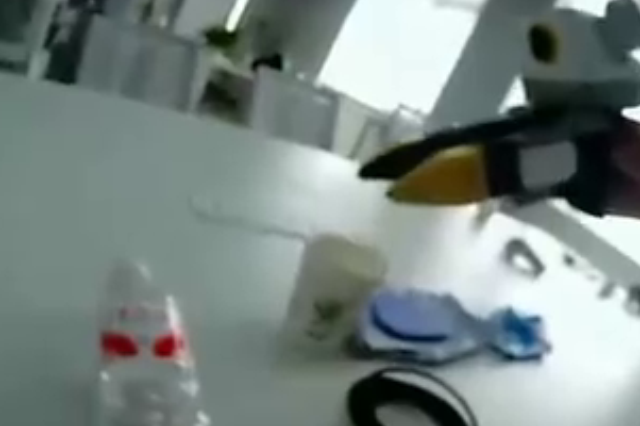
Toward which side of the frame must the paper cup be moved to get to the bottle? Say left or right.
left
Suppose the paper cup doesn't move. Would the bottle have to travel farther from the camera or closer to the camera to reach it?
farther
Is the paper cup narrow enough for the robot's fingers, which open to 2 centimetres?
no
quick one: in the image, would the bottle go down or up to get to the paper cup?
up
